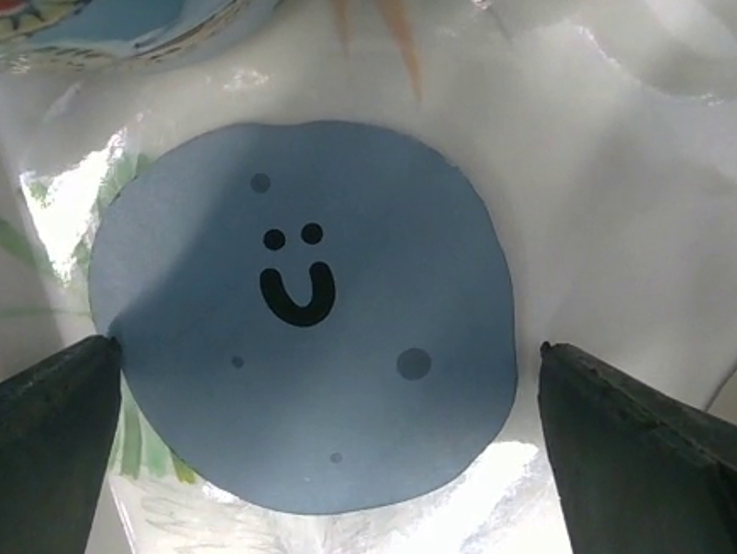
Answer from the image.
### teleop check: sideways distance from claw to the coaster at [301, 293]? Reply in plain English.
0.5cm left, approximately.

### how far forward along the gripper's axis is the coaster at [301, 293] relative to the finger tips
Reply in plain English.
That'd be 1.0cm.

